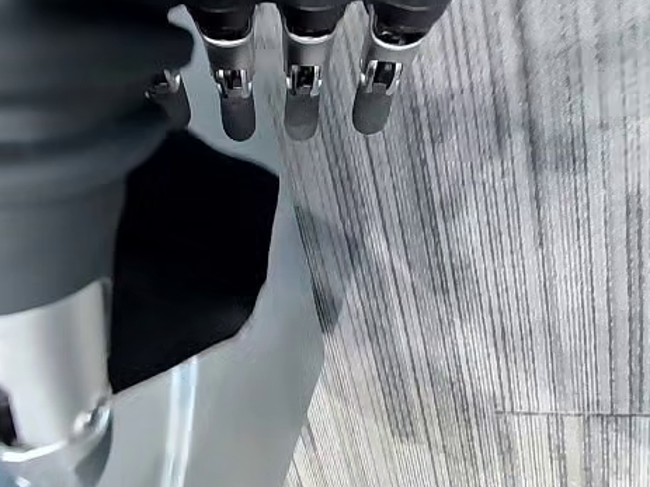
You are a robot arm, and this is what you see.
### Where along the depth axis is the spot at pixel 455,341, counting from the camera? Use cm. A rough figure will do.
42

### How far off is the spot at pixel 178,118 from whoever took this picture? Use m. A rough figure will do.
0.14

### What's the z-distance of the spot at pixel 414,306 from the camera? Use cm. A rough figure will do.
41

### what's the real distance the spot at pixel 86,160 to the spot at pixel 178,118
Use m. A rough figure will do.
0.10

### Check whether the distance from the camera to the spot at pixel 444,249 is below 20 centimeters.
Nope.

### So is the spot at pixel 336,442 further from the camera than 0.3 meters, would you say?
Yep.

